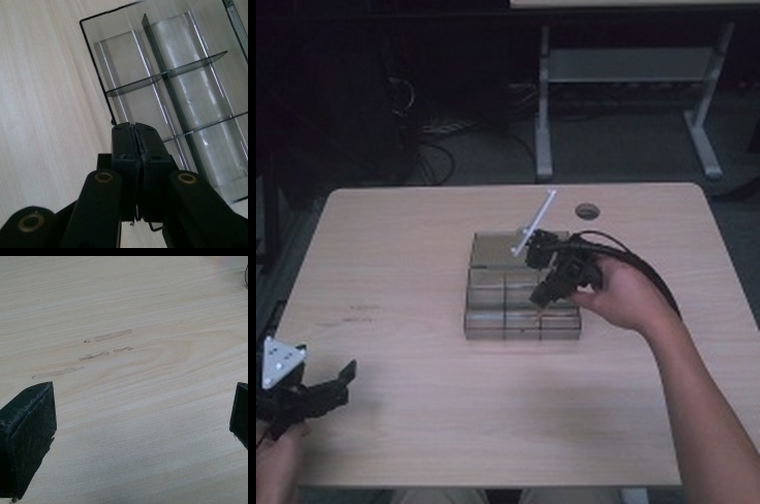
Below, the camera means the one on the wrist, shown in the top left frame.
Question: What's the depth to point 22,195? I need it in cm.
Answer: That's 21.7 cm.

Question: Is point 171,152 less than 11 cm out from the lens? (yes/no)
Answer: no

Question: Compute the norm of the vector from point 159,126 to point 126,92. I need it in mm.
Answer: Approximately 48 mm.

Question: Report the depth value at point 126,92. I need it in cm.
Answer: Point 126,92 sits about 23.0 cm away.

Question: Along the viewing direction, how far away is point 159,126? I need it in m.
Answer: It's about 0.229 m away.

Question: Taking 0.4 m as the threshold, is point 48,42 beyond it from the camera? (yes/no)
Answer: no

